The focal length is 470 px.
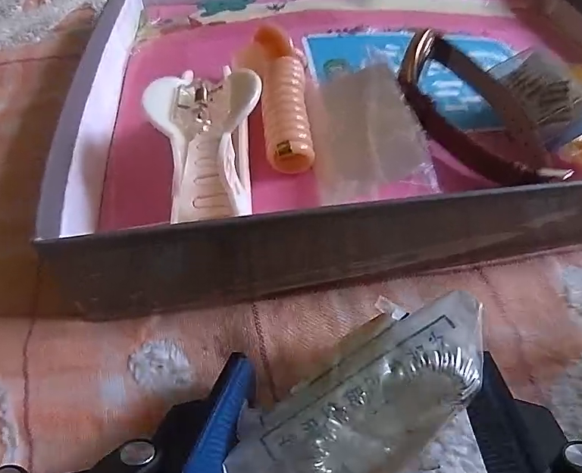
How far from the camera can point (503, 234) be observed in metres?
0.138

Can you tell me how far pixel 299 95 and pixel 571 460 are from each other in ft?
0.524

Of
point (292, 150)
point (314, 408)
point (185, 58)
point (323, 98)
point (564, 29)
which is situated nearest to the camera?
point (314, 408)

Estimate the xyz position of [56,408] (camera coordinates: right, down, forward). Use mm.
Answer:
(-71, 49, 119)

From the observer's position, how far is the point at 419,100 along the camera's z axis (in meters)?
0.176

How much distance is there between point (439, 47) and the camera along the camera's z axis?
7.51 inches

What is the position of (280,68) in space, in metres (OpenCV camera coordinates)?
(-0.006, -0.071, 0.190)

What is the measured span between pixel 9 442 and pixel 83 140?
0.348 ft

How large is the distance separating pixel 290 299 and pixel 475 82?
0.418 ft

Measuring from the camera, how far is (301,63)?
0.203 m

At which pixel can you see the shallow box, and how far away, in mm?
[358, 254], 133 mm

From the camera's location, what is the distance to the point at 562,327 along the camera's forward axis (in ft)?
0.441

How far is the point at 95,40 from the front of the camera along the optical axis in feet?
0.604

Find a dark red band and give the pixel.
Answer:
(473,124)

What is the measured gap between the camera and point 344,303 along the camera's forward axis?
0.464ft

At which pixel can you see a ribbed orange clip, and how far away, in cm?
(286, 114), 17.4 cm

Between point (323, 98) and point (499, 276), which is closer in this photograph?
point (499, 276)

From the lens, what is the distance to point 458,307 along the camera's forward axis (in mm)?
102

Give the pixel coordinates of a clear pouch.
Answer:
(369, 133)

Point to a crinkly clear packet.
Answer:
(358,436)

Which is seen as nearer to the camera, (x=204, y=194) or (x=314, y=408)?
(x=314, y=408)

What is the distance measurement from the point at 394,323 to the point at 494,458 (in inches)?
1.50
